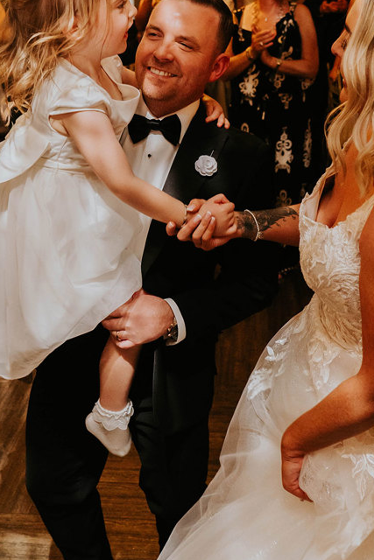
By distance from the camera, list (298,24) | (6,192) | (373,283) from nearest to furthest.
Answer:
(373,283), (6,192), (298,24)

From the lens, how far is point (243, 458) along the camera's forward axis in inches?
58.4

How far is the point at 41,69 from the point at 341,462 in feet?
3.17

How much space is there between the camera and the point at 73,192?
5.24ft

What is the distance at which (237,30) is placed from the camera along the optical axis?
4.24 meters

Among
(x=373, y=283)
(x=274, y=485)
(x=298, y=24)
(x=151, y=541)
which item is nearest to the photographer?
(x=373, y=283)

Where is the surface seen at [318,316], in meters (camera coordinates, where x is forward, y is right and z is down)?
(1.42, 0.25, 0.07)

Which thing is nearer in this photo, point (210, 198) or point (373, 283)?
point (373, 283)

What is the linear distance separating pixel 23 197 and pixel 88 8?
0.42 m

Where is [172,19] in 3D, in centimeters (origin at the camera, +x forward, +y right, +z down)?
(163, -3, -57)

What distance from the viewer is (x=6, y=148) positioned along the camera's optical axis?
1.63 m

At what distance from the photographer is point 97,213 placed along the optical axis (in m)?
1.60

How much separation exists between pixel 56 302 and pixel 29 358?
0.47ft

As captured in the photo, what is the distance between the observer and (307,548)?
4.17 ft

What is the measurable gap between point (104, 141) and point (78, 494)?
88 centimetres

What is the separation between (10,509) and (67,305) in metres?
1.19

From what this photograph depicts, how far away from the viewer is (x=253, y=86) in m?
4.16

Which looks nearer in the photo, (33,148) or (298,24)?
(33,148)

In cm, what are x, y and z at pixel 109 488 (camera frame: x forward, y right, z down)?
(260, -26, 71)

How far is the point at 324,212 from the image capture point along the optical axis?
1.44 meters

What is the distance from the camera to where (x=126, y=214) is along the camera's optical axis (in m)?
1.63

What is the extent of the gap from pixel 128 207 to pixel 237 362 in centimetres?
197

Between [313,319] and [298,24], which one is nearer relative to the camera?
[313,319]
